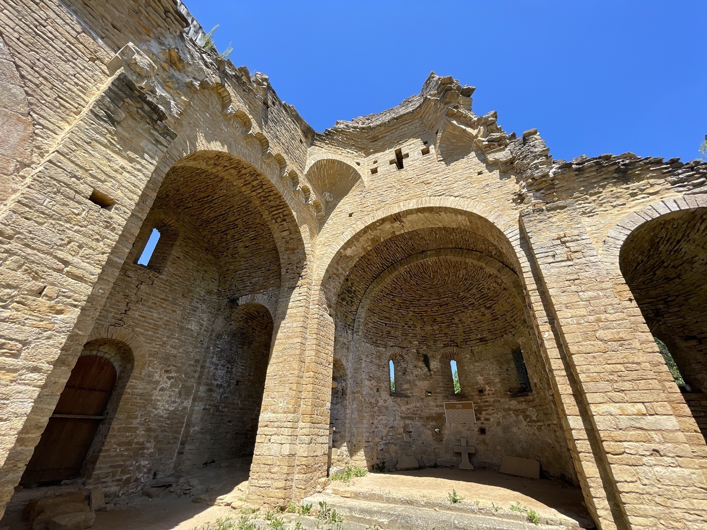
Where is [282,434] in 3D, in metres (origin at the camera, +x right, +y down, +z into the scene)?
(-1.34, 3.19, 5.59)

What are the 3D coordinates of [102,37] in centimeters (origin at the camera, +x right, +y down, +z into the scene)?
(-348, -316, 411)

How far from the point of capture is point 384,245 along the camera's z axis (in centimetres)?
861

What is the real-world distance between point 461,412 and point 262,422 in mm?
6244

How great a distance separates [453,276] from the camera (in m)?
9.43

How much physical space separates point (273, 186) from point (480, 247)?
18.7ft

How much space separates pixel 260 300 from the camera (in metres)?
7.70

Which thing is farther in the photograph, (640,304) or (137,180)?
(640,304)

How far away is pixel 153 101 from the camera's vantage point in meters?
4.34

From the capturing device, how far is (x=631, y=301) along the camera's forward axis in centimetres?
445

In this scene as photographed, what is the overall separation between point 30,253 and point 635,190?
833 centimetres

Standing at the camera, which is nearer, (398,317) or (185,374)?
(185,374)

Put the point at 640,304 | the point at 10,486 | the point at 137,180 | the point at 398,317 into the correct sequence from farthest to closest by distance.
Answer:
the point at 398,317, the point at 640,304, the point at 137,180, the point at 10,486

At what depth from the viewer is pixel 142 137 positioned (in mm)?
3980

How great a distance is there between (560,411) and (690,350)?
459 centimetres

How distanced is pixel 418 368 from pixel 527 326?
3687 millimetres

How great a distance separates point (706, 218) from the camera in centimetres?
511

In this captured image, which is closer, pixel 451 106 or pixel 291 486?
pixel 291 486

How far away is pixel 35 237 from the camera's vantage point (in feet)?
9.07

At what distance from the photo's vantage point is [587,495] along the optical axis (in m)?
4.03

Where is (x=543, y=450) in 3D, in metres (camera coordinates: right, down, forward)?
(4.63, 4.51, 7.21)

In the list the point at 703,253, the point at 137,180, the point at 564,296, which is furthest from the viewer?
the point at 703,253

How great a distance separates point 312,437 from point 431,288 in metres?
5.91
